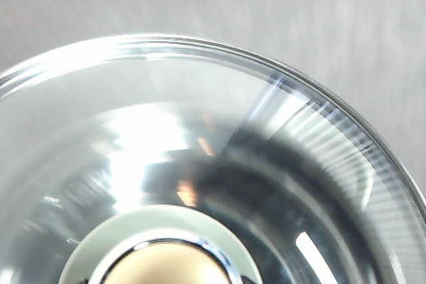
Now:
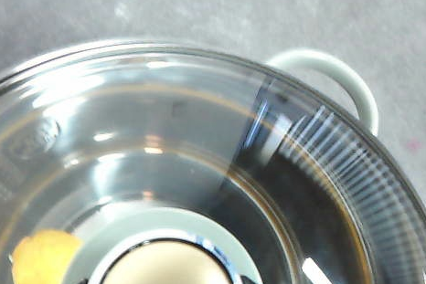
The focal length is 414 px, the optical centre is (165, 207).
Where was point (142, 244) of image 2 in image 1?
moved
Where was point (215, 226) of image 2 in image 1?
moved
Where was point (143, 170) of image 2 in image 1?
hidden
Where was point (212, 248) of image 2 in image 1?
moved
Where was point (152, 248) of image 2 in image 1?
moved
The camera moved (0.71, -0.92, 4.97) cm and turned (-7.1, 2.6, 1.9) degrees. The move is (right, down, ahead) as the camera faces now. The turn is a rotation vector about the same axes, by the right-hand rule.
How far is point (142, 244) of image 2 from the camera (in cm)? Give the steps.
Same point in image 1: it moved, so can't triangulate
Depth by eye ~ 10.8 cm
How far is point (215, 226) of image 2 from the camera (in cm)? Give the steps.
Same point in image 1: it moved, so can't triangulate
Depth by eye ~ 12.4 cm
